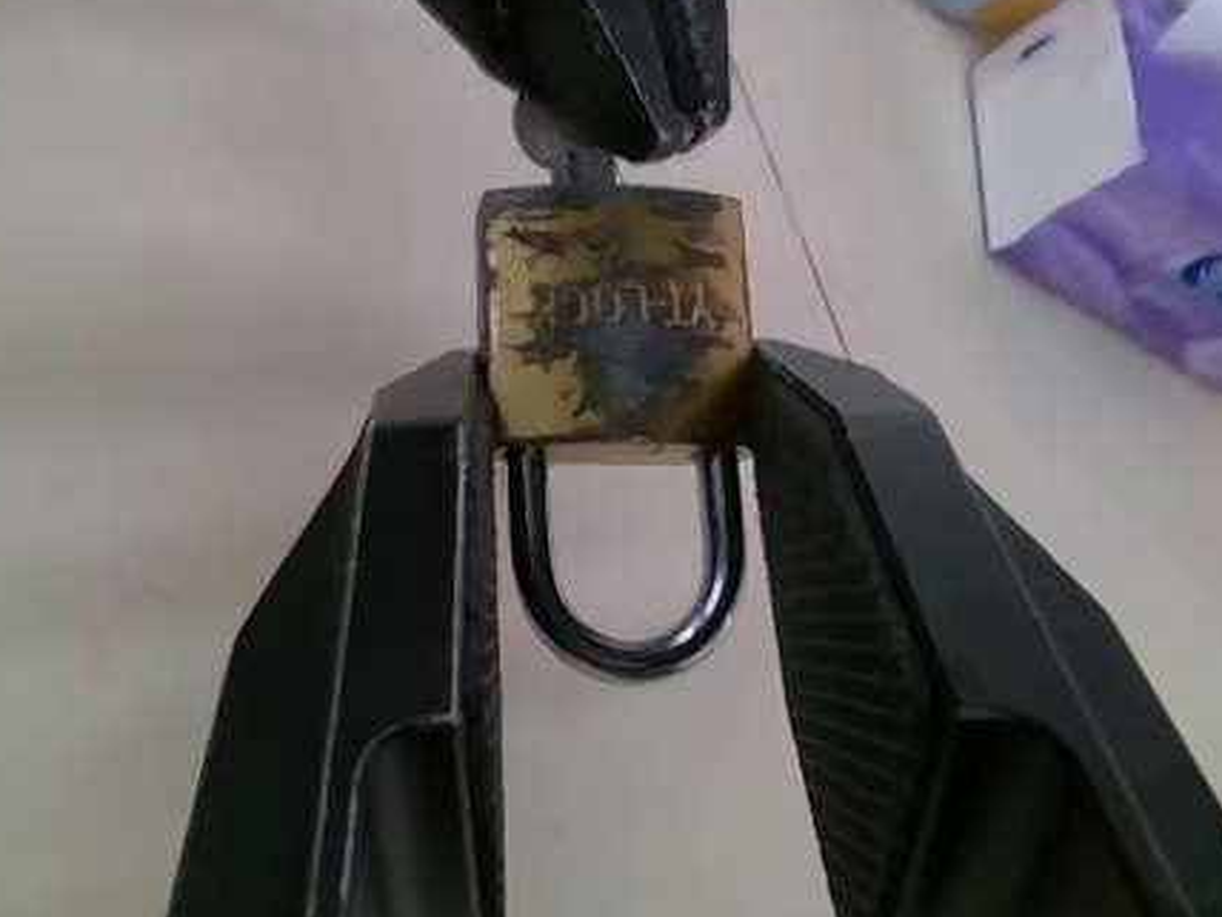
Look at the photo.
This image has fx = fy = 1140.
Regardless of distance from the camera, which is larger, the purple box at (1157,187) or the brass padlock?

purple box

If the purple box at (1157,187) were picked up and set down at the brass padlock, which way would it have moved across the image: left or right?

left

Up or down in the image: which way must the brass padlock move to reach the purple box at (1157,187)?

up

